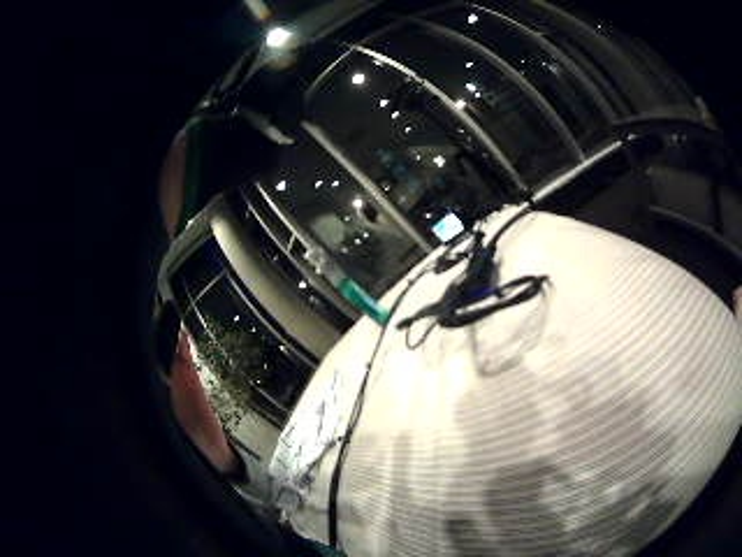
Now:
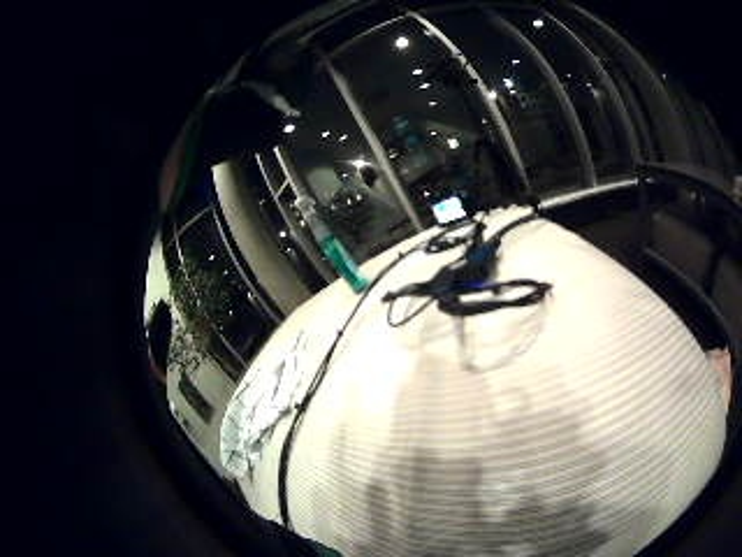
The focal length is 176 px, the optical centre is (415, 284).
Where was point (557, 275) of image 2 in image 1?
[556, 262]
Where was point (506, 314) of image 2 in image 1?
[510, 314]
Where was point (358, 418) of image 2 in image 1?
[393, 438]
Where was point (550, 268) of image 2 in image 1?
[549, 257]
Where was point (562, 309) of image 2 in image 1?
[563, 295]
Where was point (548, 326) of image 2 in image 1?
[552, 315]
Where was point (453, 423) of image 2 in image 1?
[475, 426]
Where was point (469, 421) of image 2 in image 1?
[489, 421]
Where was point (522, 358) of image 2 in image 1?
[531, 352]
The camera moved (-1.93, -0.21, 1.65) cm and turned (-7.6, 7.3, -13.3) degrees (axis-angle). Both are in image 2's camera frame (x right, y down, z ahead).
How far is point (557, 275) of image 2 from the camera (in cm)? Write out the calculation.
In image 1: (556, 262)
Lens distortion: too large to triangulate
Depth ≈ 15.1 cm
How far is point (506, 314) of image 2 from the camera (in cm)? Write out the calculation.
In image 1: (510, 314)
Lens distortion: too large to triangulate
Depth ≈ 15.4 cm
